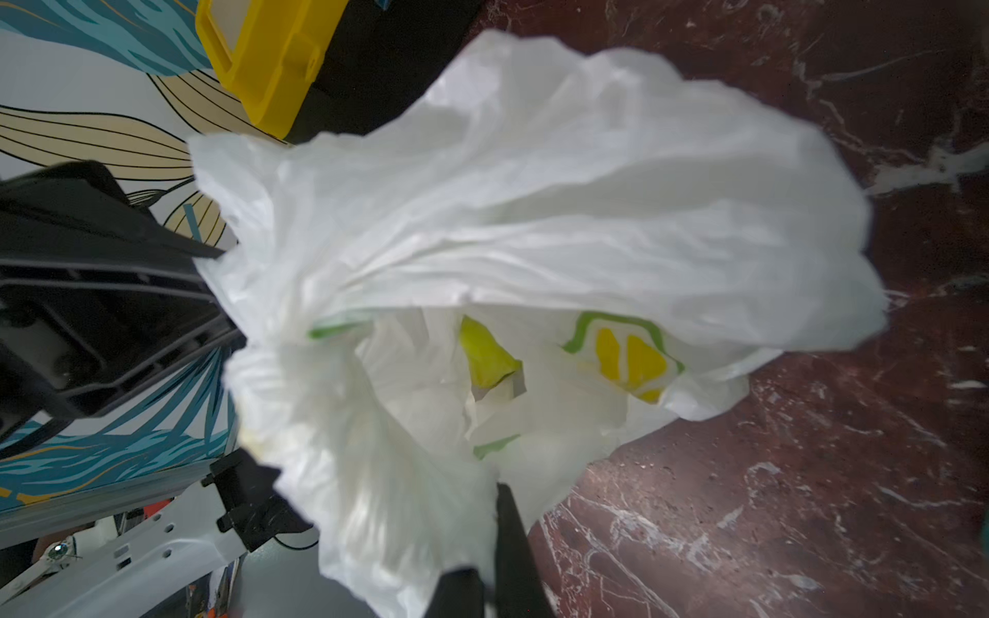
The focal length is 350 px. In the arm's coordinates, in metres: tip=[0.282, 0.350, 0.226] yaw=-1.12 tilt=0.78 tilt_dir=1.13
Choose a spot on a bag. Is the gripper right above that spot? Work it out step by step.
Bag: at (534, 213)
Spot straight below the gripper: (488, 502)
Error right in the picture: about 0.031 m
Error up in the picture: about 0.059 m
Picture right, in the arm's axes = (cos(yaw), sin(yaw)) = (cos(-1.12), sin(-1.12)) = (0.436, -0.900)
Picture up, in the arm's axes = (-sin(yaw), cos(yaw)) = (0.900, 0.436)
Move = error right * picture right + error up * picture up = 0.031 * (0.436, -0.900) + 0.059 * (0.900, 0.436) = (0.067, -0.002) m
Goal = tip + move = (0.282, 0.350) + (0.067, -0.002) = (0.349, 0.348) m
Distance to move = sqrt(0.067^2 + (-0.002)^2) = 0.067 m
Lined up (within 0.02 m)? 0.067 >= 0.02, so no
